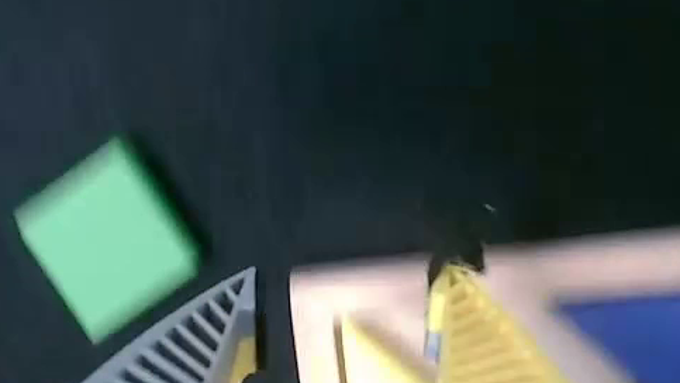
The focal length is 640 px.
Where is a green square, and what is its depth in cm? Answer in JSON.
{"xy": [107, 235], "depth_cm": 16.1}
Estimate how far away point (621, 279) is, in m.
0.146
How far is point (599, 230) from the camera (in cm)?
15.0
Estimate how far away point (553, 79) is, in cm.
14.6
